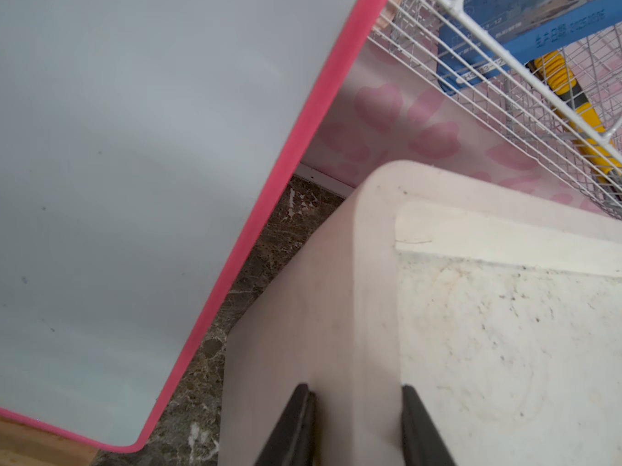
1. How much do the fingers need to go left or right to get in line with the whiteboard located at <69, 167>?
Left 9.1 centimeters.
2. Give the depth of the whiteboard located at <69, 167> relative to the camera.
9.7 centimeters.
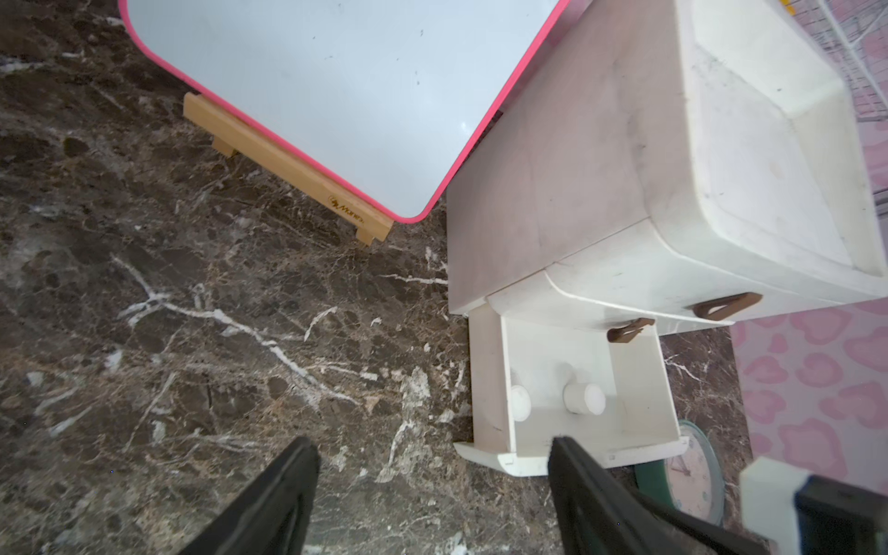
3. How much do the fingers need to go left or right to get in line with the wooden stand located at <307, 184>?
Left 11.2 centimeters.
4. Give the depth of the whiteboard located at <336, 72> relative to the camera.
24.0 centimeters.
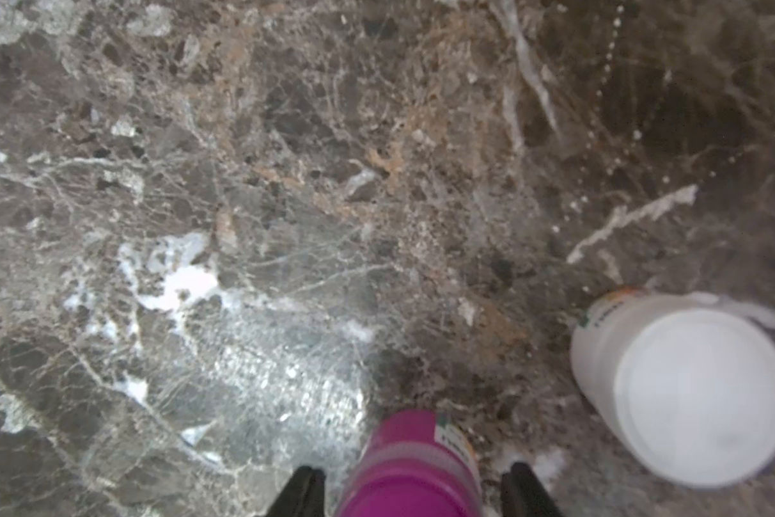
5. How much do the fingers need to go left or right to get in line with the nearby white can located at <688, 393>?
Right 5.5 centimeters.
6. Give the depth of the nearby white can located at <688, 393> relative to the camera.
8.4 centimeters.
